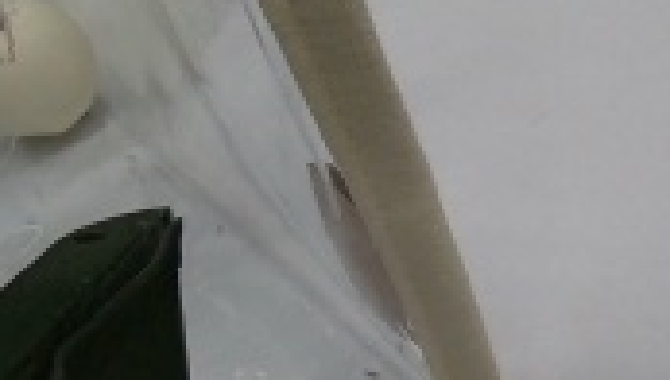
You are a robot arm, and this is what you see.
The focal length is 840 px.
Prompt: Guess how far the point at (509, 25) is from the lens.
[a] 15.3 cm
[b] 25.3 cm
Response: b

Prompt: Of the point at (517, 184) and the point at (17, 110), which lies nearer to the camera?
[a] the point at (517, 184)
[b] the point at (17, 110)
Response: a

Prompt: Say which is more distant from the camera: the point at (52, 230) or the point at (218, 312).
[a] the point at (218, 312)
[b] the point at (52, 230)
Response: b

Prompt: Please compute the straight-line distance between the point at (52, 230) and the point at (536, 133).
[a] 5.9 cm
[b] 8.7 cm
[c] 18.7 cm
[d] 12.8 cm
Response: d

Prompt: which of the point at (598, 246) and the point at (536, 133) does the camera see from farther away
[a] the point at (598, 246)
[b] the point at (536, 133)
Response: b

